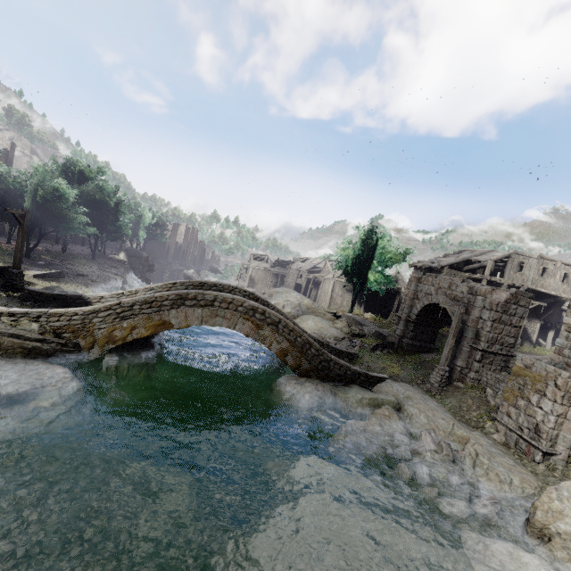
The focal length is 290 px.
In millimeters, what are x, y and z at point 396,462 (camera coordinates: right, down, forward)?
(4231, 6746, 10875)

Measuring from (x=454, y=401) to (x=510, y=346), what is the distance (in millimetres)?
5549

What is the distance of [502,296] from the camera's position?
53.8 ft

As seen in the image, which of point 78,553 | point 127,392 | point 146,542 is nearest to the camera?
point 78,553

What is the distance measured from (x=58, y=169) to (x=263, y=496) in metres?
41.9

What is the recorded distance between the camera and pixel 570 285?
2591cm

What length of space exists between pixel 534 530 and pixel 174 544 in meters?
9.56

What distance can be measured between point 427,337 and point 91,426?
21864 mm

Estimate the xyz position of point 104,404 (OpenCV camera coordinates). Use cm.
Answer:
(-721, 475, 1139)

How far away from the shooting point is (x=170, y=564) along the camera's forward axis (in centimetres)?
658

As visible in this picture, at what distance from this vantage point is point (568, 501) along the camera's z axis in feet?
25.2

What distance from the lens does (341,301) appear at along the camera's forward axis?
4728cm

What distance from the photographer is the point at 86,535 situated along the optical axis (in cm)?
675

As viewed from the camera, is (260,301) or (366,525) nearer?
(366,525)

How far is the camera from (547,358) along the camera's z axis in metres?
23.6

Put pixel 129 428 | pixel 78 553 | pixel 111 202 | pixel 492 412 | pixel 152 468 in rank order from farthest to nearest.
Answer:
pixel 111 202 → pixel 492 412 → pixel 129 428 → pixel 152 468 → pixel 78 553

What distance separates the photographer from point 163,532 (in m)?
7.25

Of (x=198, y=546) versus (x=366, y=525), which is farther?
(x=366, y=525)

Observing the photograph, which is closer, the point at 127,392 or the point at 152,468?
the point at 152,468

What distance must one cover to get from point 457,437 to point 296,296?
3300cm

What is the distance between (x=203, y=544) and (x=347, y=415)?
27.3 feet

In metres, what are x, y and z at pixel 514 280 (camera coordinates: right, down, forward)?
(21.50, -0.46, 26.83)

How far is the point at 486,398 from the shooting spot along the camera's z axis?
14828mm
